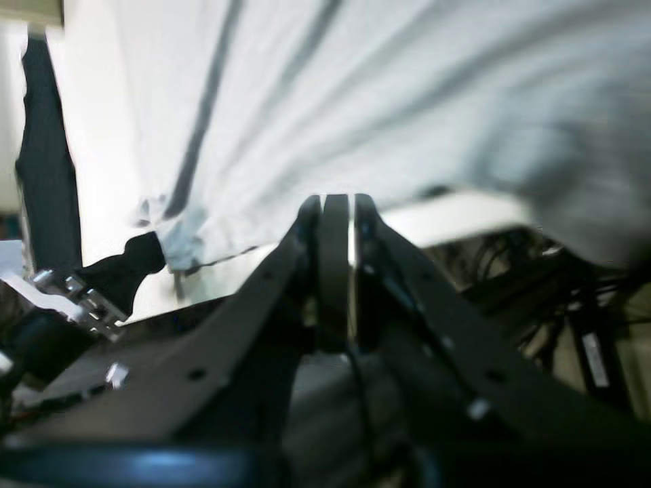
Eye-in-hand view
Of the point at x=336, y=51 and the point at x=232, y=66, the shallower in depth is the point at x=336, y=51.
The photo places the point at x=460, y=354 at a depth of 59 millimeters.
In camera coordinates, the point at x=616, y=38 has a depth of 112 millimeters.
Between the point at x=333, y=260 and the point at x=194, y=117, the lens is nearest to the point at x=333, y=260.
The direct distance between the point at x=85, y=58 and the point at x=336, y=51 works out to 522 millimeters.
The camera sees the point at x=85, y=58 at a depth of 576 millimeters.
